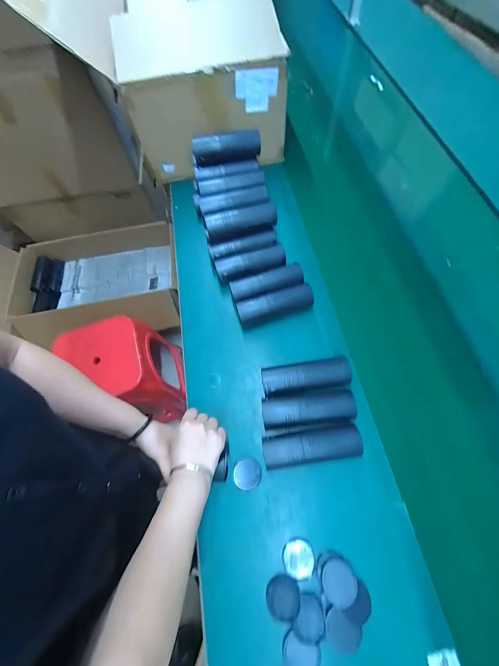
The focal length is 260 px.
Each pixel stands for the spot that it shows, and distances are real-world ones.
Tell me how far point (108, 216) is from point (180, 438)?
4.085 ft

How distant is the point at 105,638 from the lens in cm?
21.6

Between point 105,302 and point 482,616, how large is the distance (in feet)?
4.158

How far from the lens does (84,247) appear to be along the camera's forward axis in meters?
1.248

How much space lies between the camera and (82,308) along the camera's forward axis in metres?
1.032

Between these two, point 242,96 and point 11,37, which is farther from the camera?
point 11,37

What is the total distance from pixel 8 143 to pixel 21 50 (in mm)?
314

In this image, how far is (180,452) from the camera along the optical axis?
39.8 cm

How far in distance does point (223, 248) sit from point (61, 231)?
1.090 meters

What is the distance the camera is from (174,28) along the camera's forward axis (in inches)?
36.58

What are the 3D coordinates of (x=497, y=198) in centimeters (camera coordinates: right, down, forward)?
(100.6, -54.3, 105.5)

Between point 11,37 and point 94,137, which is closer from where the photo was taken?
point 11,37

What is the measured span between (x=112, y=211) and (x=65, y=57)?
21.04 inches

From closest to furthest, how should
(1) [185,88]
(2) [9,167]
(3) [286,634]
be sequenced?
(3) [286,634] < (1) [185,88] < (2) [9,167]

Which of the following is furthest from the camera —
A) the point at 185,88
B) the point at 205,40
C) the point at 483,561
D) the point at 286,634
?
the point at 205,40

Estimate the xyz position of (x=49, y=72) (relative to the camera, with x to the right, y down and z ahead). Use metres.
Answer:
(-0.603, -0.787, 0.803)

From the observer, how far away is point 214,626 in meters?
0.441

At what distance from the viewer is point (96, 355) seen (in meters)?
0.899

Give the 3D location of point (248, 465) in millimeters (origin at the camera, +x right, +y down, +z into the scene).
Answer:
(-1, 235, 468)

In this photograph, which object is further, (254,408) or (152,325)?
(152,325)

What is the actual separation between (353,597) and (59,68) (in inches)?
56.63

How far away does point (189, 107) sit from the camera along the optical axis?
643mm

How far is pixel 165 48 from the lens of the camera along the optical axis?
40.95 inches
